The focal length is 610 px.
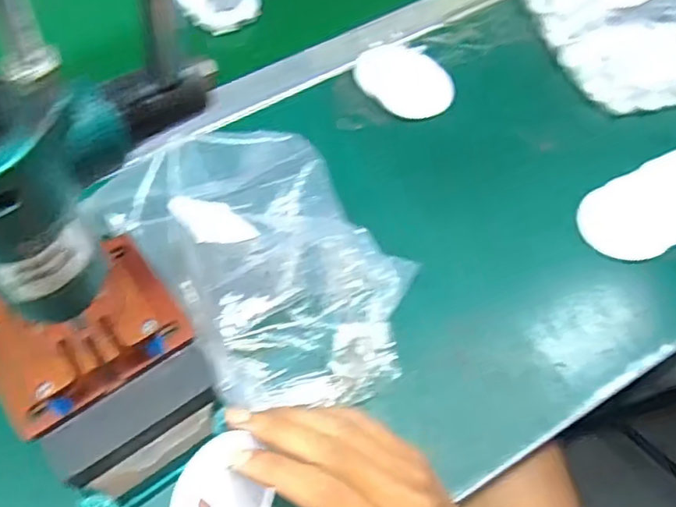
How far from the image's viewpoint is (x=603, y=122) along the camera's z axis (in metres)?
0.577

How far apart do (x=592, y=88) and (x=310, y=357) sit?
1.176ft

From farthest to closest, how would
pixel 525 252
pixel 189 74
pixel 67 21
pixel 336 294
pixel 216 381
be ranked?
pixel 525 252
pixel 336 294
pixel 216 381
pixel 189 74
pixel 67 21

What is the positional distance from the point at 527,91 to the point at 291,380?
1.134ft

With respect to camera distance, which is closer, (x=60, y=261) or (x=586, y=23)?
(x=60, y=261)

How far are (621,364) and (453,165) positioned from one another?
0.196 metres

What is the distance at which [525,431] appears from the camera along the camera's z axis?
0.431 metres

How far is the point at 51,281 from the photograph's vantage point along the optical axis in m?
0.214

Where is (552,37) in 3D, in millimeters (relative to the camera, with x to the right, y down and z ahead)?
(198, -202, 611)

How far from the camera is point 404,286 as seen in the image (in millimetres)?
449

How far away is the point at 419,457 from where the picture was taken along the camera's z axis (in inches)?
12.24

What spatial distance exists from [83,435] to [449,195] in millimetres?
334

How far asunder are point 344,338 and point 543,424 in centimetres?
14.7

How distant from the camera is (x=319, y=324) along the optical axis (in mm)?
443

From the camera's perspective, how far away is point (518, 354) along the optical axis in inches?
18.23

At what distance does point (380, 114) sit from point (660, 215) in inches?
9.26

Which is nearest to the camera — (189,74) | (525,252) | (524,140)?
(189,74)

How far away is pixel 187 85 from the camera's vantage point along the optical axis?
0.794ft

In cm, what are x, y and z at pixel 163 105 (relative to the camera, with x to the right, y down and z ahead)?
(-6.9, -5.8, 23.7)

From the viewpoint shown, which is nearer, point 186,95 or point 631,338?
point 186,95

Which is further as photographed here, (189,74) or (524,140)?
(524,140)

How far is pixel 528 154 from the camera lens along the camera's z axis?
54.3 cm

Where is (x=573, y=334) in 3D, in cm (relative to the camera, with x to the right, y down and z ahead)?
(17.0, 6.0, 47.3)
